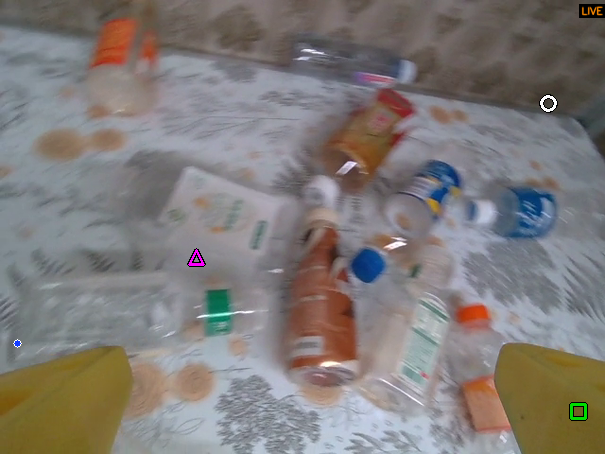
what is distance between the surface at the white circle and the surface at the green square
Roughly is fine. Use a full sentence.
From the surface at the white circle to the surface at the green square it is 80 cm.

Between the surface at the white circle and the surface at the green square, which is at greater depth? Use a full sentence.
Of the surface at the white circle and the surface at the green square, the more distant from the viewpoint is the surface at the white circle.

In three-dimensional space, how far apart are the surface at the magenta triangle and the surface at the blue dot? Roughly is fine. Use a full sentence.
The direct distance between the surface at the magenta triangle and the surface at the blue dot works out to 14 cm.

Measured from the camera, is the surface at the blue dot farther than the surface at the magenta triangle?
no

